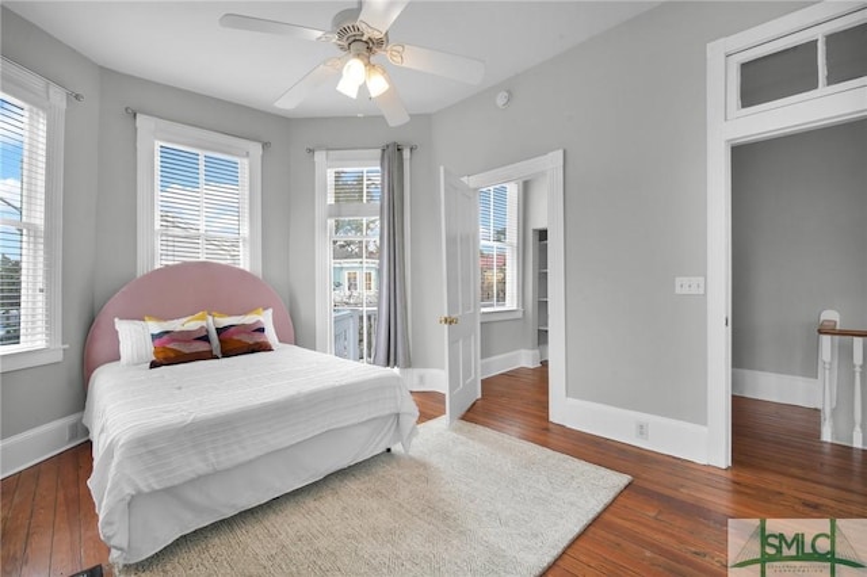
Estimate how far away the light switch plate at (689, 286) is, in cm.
262.0
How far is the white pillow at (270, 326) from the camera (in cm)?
376.8
